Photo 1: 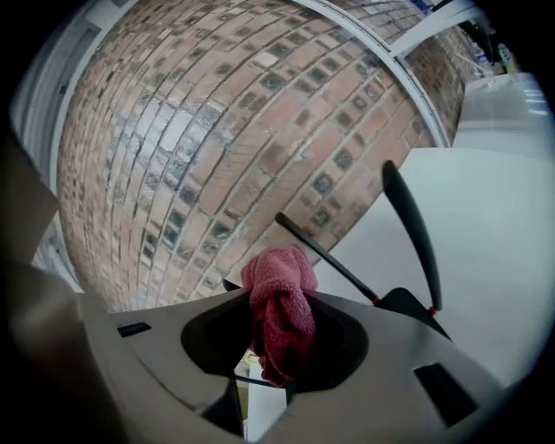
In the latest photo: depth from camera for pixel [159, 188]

Pixel [159, 188] has a depth from the camera of 284 mm.

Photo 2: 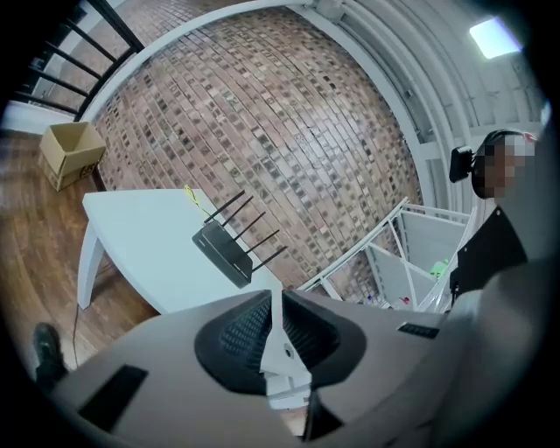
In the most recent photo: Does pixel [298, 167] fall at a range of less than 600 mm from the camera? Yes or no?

No

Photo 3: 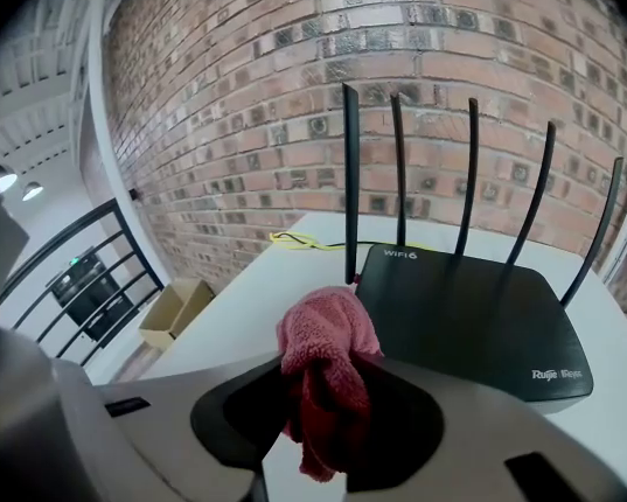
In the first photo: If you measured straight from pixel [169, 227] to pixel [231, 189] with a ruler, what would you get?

The estimated distance from pixel [231, 189] to pixel [169, 227] is 233 mm.

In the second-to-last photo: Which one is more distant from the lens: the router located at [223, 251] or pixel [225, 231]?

Between the router located at [223, 251] and pixel [225, 231], the one lying at greater depth is pixel [225, 231].

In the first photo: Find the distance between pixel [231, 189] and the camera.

The estimated depth of pixel [231, 189] from the camera is 298 mm.

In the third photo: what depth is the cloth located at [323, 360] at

The cloth located at [323, 360] appears at a camera distance of 75 mm.

